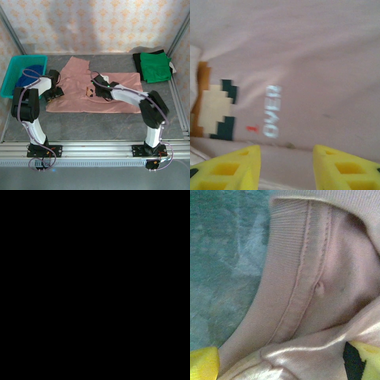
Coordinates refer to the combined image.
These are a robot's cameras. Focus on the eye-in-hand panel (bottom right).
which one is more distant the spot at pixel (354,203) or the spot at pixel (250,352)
the spot at pixel (250,352)

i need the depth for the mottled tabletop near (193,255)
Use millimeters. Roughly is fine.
87mm

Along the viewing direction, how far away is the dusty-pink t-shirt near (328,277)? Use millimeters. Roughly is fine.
86mm

